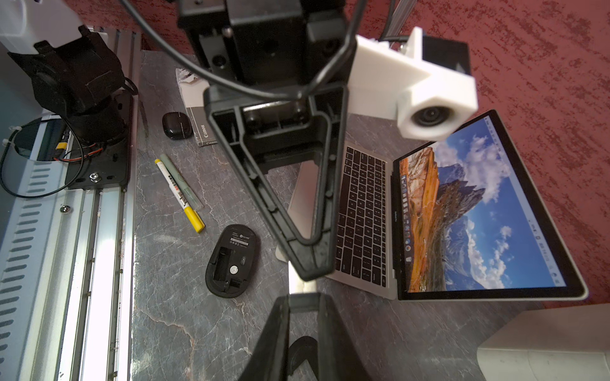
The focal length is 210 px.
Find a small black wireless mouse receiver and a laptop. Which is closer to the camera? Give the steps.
Small black wireless mouse receiver: at (229, 266), depth ≈ 28.8 cm
Laptop: at (448, 230), depth ≈ 34.3 cm
Comparison: 28.8 < 34.3
Answer: small black wireless mouse receiver
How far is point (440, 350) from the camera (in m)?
0.34
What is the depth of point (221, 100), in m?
0.09
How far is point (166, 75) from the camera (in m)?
0.47
